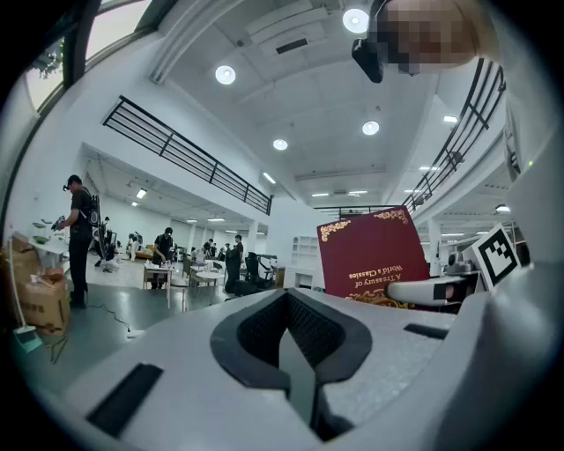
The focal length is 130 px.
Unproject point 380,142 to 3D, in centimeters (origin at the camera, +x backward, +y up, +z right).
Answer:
(-420.5, 336.0, 399.8)

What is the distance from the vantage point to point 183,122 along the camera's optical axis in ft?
8.389

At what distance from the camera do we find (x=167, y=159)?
2.274 m

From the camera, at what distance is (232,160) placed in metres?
4.271

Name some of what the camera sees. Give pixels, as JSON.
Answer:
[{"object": "book", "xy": [370, 252]}, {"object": "person", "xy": [79, 241]}]

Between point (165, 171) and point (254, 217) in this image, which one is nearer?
point (165, 171)

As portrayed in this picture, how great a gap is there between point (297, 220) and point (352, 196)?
228.02 inches

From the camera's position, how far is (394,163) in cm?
495.2

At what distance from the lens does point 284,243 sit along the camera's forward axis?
5.121 metres

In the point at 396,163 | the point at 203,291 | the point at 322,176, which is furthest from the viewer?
the point at 322,176

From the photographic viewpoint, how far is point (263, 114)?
407.1cm

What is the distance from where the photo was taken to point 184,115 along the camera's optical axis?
2.525 metres

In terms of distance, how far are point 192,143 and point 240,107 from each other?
244.9 cm

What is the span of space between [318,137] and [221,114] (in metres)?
3.729

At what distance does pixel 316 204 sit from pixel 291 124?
20.274 ft

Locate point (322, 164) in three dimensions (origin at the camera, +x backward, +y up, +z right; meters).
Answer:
(-6.317, 3.073, 2.032)

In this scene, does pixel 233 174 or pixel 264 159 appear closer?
pixel 233 174

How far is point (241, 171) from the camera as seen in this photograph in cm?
472.2
